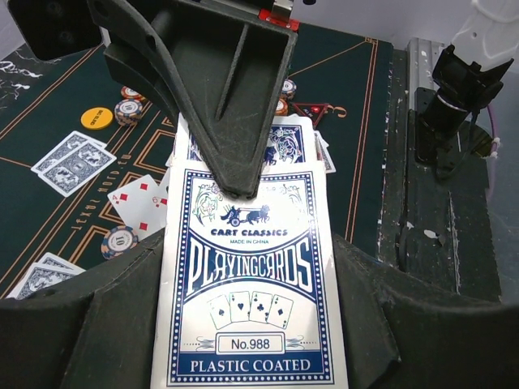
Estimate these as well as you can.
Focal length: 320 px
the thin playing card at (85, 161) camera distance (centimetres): 45
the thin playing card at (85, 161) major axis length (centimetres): 9
